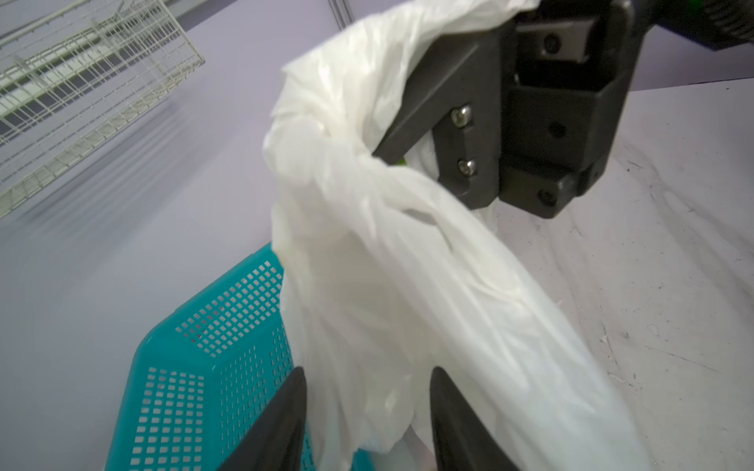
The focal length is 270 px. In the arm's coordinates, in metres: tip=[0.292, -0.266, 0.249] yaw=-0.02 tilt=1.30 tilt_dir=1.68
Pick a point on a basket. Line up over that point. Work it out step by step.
Basket: pixel (213, 365)
Going straight down, the gripper lands at: (475, 470)
Error right in the picture ≈ -0.370 m
Error up in the picture ≈ 0.140 m
Picture right, in the arm's axes = (cos(yaw), sin(yaw)) = (cos(-0.02), sin(-0.02)) = (1.000, -0.020)
Picture up, in the arm's axes = (-sin(yaw), cos(yaw)) = (0.020, 1.000)
Move = error right × picture right + error up × picture up = -0.370 × (1.000, -0.020) + 0.140 × (0.020, 1.000) = (-0.367, 0.147) m
New position = tip + move = (0.292, -0.266) + (-0.367, 0.147) = (-0.075, -0.119) m
Length of the move = √((-0.367)² + 0.147²) = 0.395 m
Lined up before moving (within 0.02 m)? 0.395 ≥ 0.02, so no
